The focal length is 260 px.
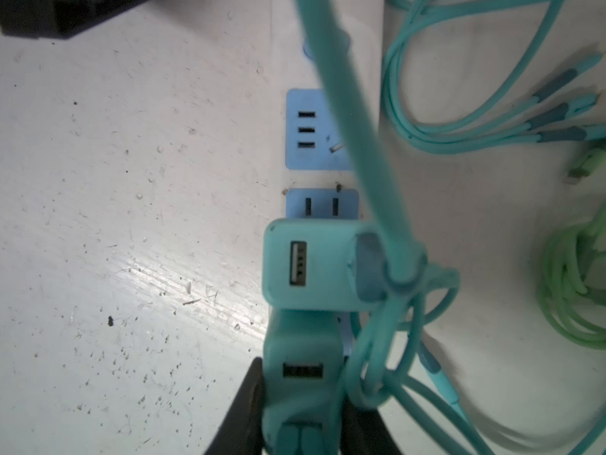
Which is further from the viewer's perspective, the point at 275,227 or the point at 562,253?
the point at 562,253

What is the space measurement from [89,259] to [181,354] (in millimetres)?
78

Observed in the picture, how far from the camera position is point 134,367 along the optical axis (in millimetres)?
163

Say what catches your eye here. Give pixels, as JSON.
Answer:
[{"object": "teal plug", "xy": [297, 342]}]

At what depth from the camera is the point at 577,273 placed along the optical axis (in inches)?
4.95

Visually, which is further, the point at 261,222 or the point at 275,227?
the point at 261,222

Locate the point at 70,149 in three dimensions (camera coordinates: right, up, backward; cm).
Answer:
(-13.8, 4.3, -15.0)

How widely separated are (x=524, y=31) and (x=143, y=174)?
8.79 inches

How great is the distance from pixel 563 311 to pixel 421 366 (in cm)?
7.8

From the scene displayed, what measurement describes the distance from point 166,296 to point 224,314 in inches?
1.46

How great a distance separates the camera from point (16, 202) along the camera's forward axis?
6.10 inches

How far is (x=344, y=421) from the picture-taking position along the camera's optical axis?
0.217ft

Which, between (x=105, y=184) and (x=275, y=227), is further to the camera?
(x=105, y=184)

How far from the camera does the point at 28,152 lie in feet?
0.497

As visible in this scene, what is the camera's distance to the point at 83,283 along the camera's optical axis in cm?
15.9

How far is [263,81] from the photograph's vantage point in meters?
0.142

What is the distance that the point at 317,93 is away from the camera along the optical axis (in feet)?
0.370

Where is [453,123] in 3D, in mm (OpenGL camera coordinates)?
(83, 54, -140)
